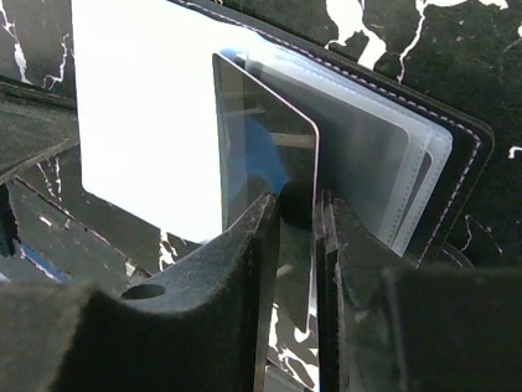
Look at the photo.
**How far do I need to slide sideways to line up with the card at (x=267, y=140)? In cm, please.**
Left: 1.0 centimetres

